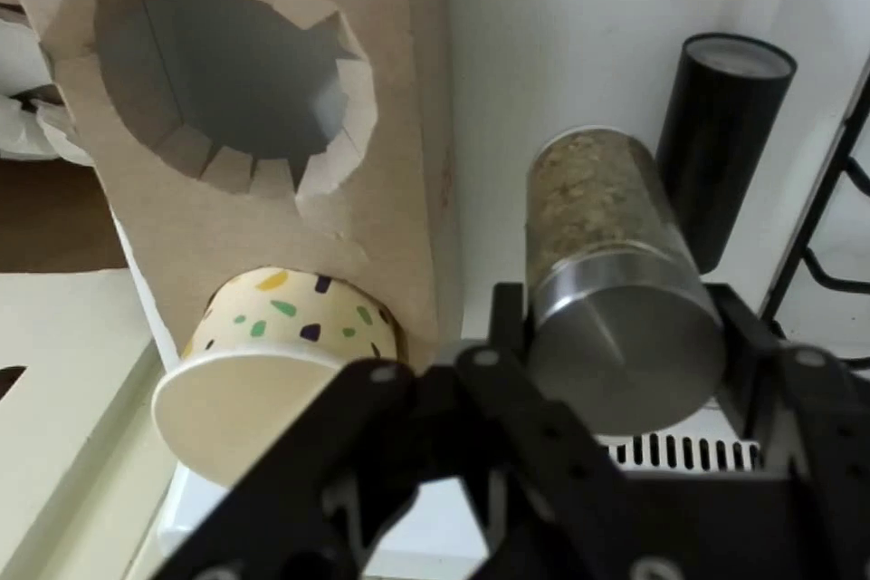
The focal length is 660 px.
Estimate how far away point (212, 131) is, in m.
0.29
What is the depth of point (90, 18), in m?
0.19
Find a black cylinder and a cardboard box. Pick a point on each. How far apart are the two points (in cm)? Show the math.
Black cylinder: pixel (726, 146), depth ≈ 25.0 cm
Cardboard box: pixel (174, 237), depth ≈ 23.6 cm
Difference across the image ≈ 20.4 cm
Depth difference = 25.0 - 23.6 = 1.4 cm
Total distance = sqrt(difference across the image^2 + depth difference^2) = sqrt(20.4^2 + 1.4^2) = 20.4 cm
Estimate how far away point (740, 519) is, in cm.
8.8
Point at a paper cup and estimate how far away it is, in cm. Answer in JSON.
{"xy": [291, 317], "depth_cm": 22.1}
